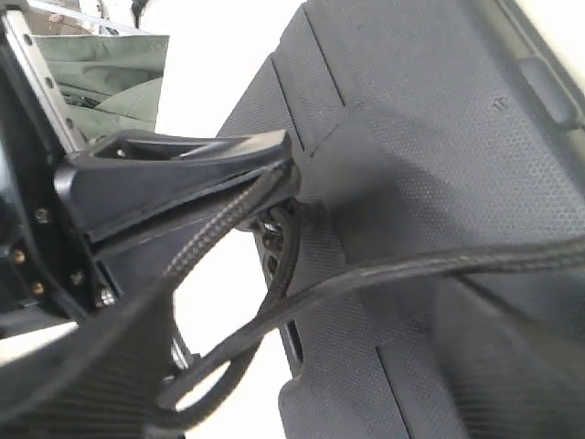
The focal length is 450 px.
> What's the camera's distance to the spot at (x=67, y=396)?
6.7cm.
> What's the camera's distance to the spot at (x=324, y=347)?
23.8cm.
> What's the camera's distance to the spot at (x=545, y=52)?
17.0cm.
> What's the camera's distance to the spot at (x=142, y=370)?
9.8cm.
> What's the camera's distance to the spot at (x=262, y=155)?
15.8cm.
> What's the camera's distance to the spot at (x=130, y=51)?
91.3cm.
